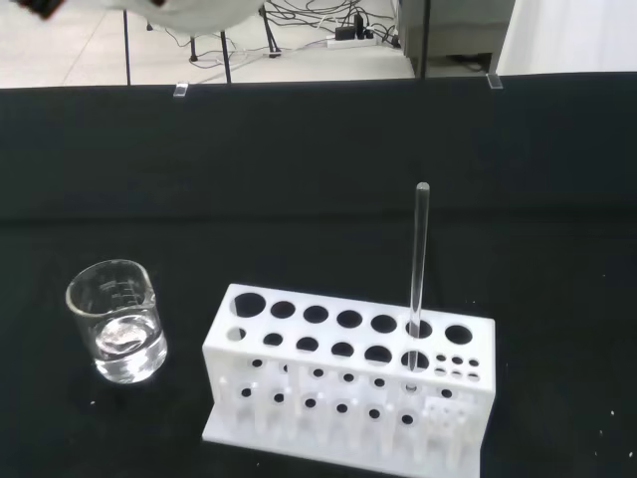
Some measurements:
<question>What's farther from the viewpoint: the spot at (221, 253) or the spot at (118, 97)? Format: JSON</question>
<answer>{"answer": "spot at (118, 97)"}</answer>
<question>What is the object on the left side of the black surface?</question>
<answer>A glass beaker</answer>
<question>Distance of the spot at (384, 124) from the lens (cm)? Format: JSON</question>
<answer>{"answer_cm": 89}</answer>
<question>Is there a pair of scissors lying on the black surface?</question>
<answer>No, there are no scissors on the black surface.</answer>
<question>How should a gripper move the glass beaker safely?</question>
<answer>Grip it gently around its sides and keep it upright so the clear liquid inside doesn't spill.</answer>
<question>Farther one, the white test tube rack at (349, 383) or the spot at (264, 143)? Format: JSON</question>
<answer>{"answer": "spot at (264, 143)"}</answer>
